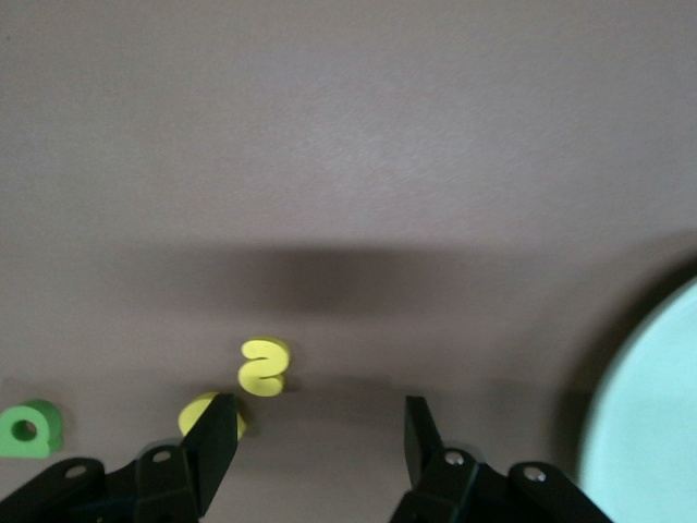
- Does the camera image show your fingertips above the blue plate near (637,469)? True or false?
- True.
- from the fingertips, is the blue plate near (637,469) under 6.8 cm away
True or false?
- False.
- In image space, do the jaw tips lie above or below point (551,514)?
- Above.
